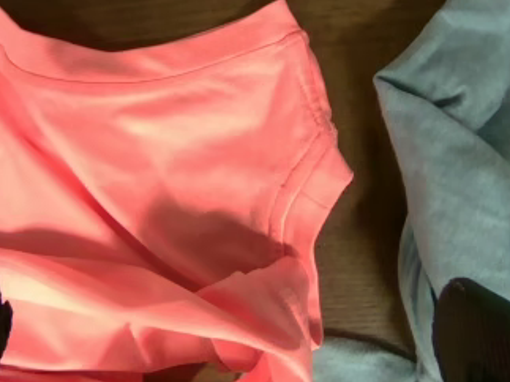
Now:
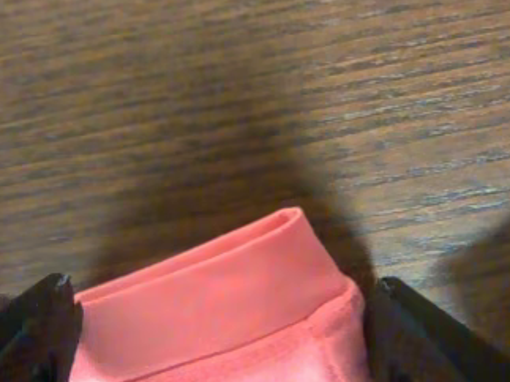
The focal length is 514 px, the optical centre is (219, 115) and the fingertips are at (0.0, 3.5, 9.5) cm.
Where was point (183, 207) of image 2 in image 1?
[232, 3]
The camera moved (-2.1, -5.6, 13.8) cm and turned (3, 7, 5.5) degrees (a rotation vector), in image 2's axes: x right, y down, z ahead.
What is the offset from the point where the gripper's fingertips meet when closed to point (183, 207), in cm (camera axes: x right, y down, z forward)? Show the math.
Same point in image 1: (232, 3)
Lens distortion: small
With the camera's turn undone = (232, 3) rotated by (-3, -7, -5.5) degrees = (160, 33)
Disparity in y = 33 - 207 = -174 px
Pixels from centre = 33 - 115 = -82 px
Depth = (focal length * move down - pixels from centre * move ahead) / disparity = (514 * (-5.6) - (-82) * 13.8) / (-174) = (-2878.4 - (-1131.6)) / (-174) = -1746.8 / (-174) = 10.0 cm
Right of the camera = (x - centre x) * depth / focal length = (183 - 219) * 10.0 / 514 = -0.7 cm
Down from the camera = (y - centre y) * depth / focal length = (207 - 115) * 10.0 / 514 = 1.8 cm
From the fingertips = (right, down, depth) - fingertips = (-0.7, 1.8, 10.0) - (0.0, 3.5, 9.5) = (-0.7, -1.7, 0.5) cm
Between the fingers? maybe
